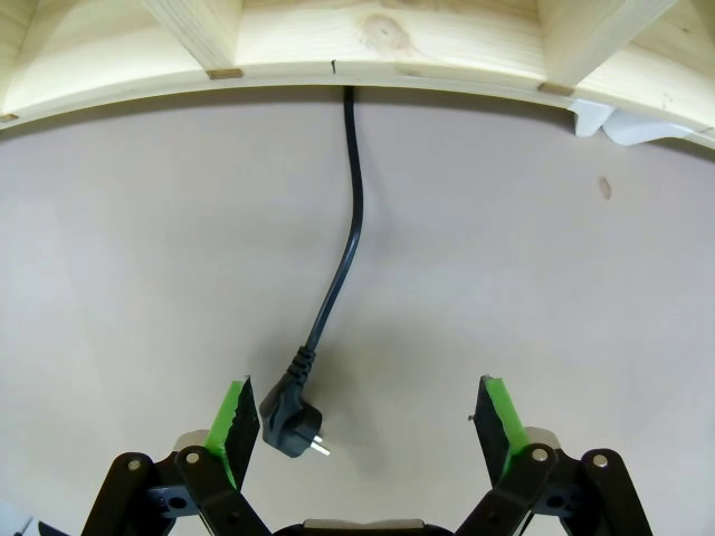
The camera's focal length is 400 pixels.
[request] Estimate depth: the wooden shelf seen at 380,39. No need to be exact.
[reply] 7 in
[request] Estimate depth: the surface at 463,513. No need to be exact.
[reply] 10 in
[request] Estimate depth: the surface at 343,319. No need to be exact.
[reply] 10 in
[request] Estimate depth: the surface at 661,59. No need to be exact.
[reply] 7 in
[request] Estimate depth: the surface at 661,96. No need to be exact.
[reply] 7 in
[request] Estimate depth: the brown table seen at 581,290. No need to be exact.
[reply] 10 in
